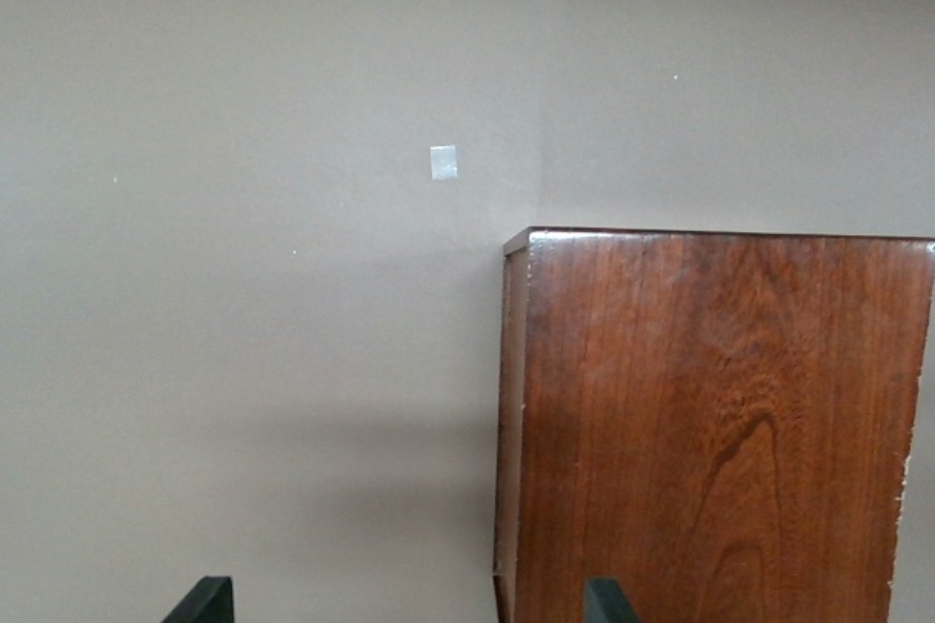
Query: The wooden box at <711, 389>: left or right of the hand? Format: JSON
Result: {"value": "right"}
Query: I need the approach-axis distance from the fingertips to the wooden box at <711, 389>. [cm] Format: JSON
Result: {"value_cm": 21.9}
